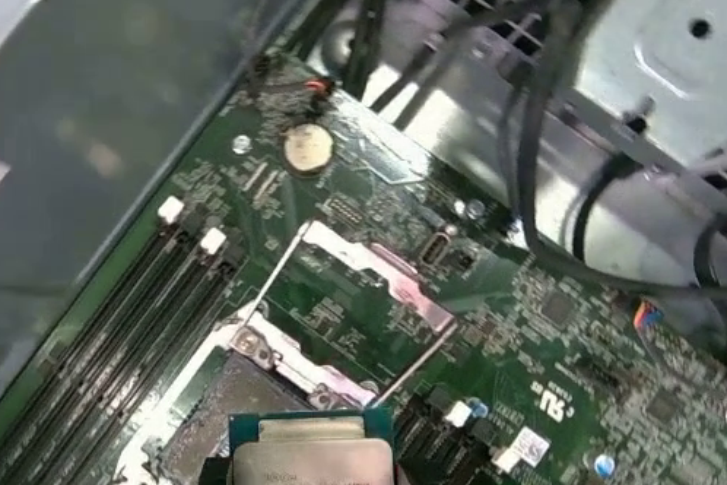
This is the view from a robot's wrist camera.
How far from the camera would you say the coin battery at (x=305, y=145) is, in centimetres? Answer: Somewhere near 23.7 centimetres.
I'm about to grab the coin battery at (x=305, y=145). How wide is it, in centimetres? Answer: Approximately 2.1 centimetres.
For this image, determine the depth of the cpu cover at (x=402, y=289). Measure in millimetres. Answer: Around 237 millimetres.
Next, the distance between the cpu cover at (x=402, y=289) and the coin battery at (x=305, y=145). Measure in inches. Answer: Looks like 2.8 inches.
